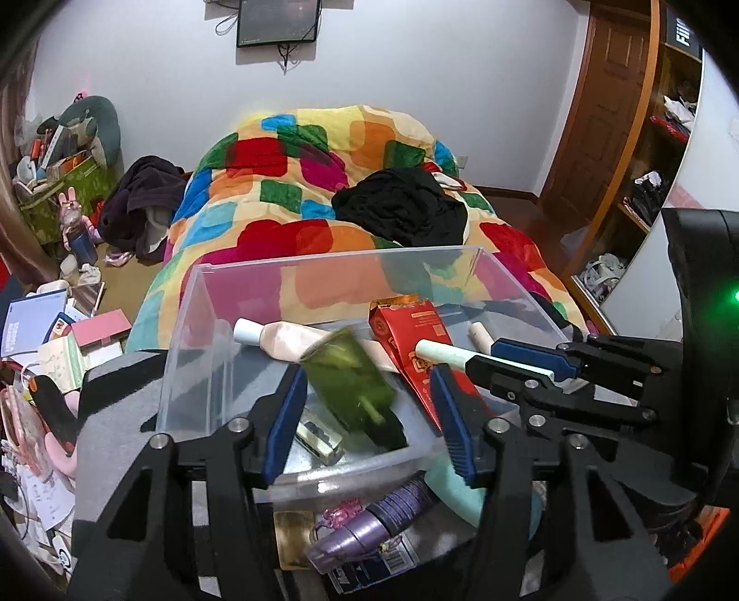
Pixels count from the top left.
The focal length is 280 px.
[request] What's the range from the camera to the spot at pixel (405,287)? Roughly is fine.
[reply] 10 inches
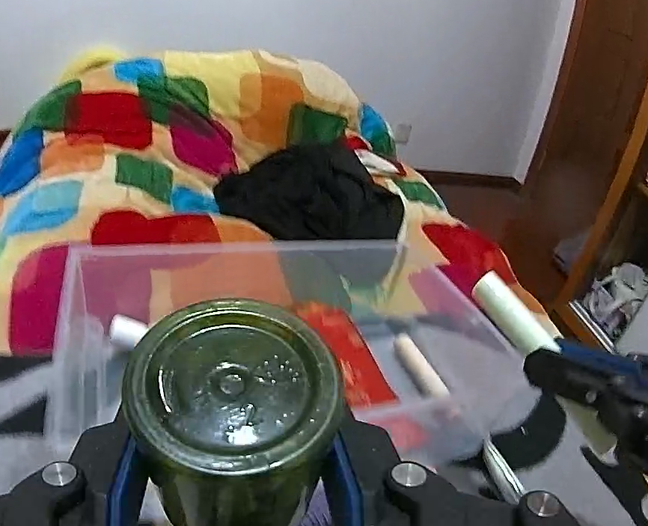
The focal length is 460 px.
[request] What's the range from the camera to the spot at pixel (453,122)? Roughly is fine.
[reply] 86 inches
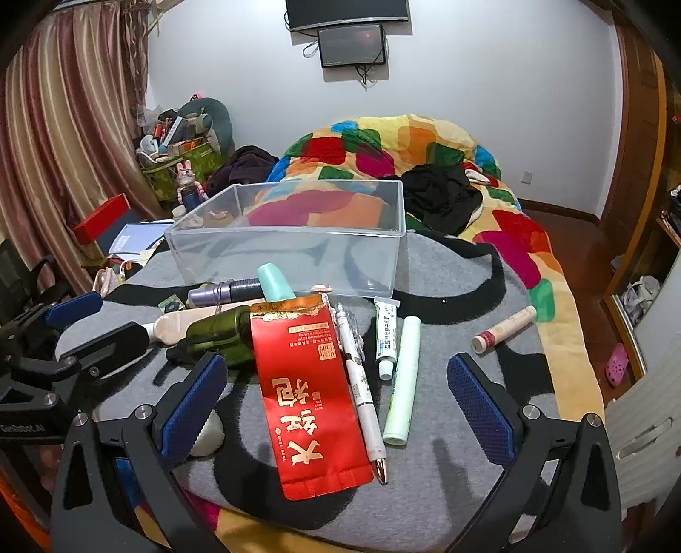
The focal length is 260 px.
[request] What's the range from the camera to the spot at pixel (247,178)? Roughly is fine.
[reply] 37 inches
